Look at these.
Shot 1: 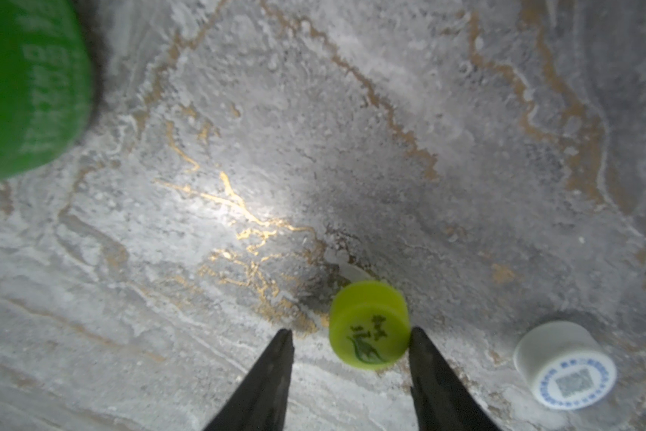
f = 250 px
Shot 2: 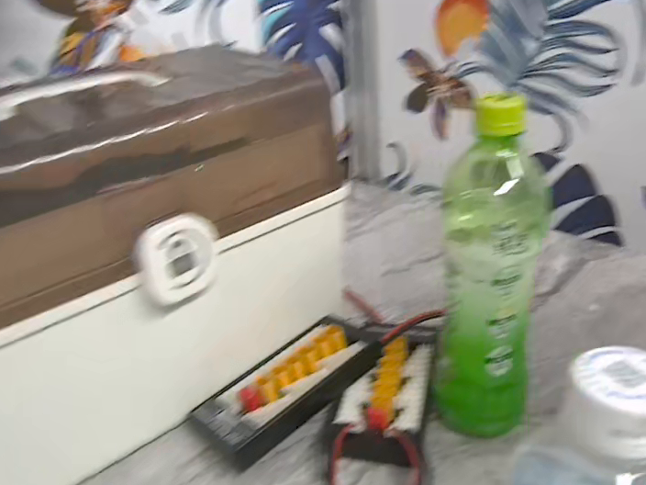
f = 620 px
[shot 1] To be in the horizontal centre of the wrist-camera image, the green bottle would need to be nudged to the right.
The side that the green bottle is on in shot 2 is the right.
